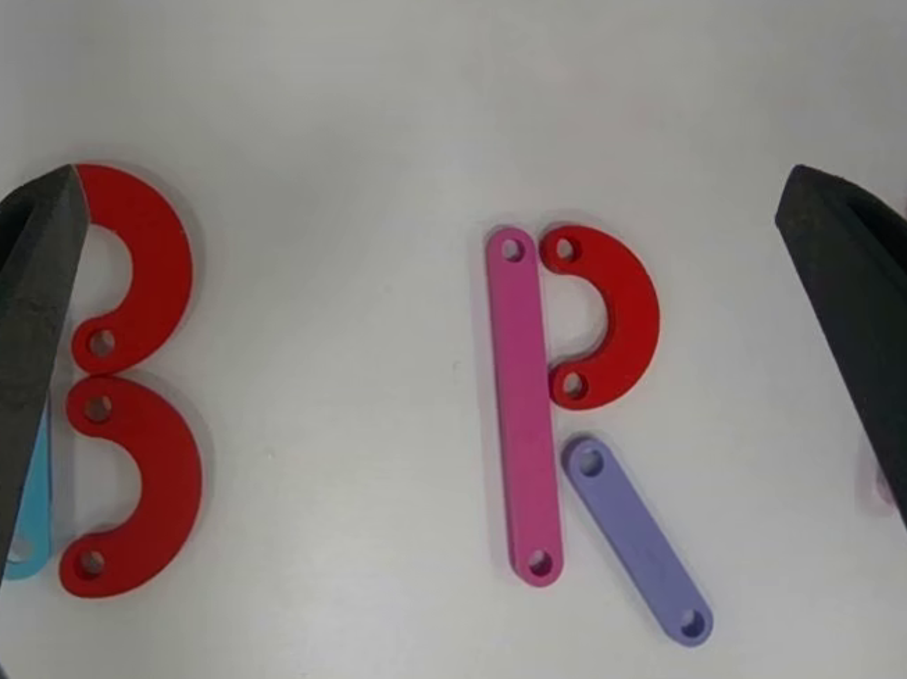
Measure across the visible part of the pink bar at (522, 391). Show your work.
Real size ≈ 13.2 cm
Edges: (510, 227), (538, 585)
Size in pixels = √((538 − 510)² + (585 − 227)²) = 359 px
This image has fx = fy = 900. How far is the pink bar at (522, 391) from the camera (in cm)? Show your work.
Depth = focal length × real size / size in pixels = 900 × 13.2 / 359 = 33.1 cm
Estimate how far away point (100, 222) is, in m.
0.31
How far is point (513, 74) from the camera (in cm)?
34.9
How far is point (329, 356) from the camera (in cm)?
32.4
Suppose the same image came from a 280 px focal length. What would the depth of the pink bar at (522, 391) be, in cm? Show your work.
Depth = focal length × real size / size in pixels = 280 × 13.2 / 359 = 10.3 cm
